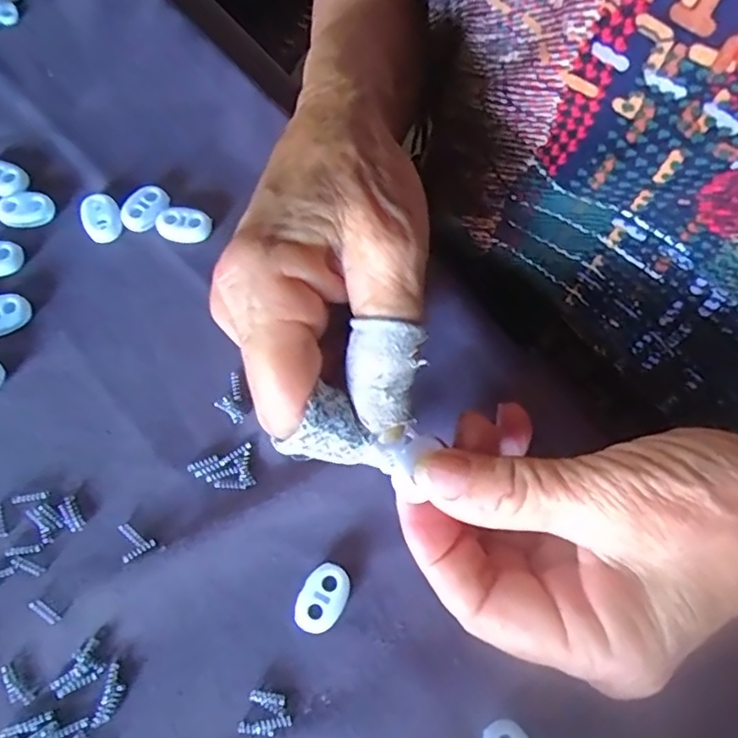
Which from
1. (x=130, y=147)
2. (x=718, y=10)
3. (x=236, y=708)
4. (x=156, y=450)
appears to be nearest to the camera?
(x=718, y=10)

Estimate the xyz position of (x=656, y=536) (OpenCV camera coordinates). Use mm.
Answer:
(76, 44, 153)

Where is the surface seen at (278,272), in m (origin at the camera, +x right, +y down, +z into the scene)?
(-0.025, -0.026, 0.159)

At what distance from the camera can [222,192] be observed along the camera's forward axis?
10.26 inches

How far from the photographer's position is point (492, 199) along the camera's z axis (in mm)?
237

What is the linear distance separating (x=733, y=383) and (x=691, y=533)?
82 millimetres

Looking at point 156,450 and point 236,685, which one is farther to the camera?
point 156,450

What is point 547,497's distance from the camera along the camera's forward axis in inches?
6.33

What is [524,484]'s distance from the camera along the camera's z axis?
163mm

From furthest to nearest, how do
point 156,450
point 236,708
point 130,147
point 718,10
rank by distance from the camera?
point 130,147, point 156,450, point 236,708, point 718,10

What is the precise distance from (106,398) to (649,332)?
0.699ft

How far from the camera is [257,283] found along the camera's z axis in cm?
15.7

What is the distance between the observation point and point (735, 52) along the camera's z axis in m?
0.149

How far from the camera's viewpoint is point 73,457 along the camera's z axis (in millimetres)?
217

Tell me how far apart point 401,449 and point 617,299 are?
11.7 centimetres

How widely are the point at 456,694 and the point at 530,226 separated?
175 mm

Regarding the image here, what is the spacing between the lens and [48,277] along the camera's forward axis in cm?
23.9

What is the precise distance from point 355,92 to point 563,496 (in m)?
0.139

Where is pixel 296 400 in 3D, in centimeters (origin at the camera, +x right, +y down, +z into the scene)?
(-2.0, 0.9, 16.2)

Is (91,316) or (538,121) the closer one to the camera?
(538,121)

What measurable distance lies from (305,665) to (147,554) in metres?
0.066

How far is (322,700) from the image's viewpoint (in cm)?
19.2

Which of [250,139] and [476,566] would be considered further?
[250,139]
